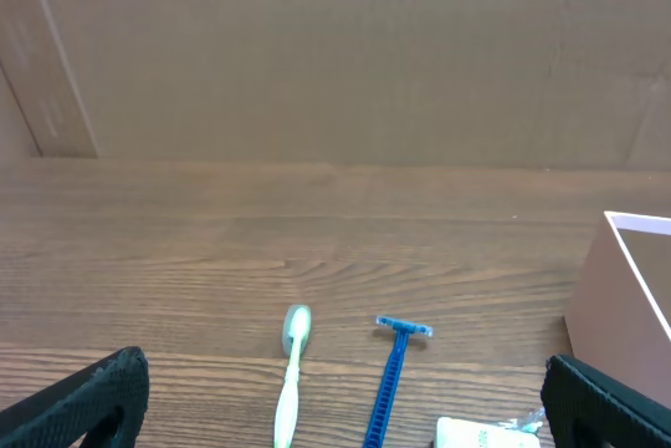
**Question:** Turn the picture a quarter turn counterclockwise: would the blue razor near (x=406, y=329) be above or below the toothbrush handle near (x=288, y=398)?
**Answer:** Above

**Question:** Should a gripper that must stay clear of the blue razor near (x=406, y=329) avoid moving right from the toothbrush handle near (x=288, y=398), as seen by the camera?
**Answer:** Yes

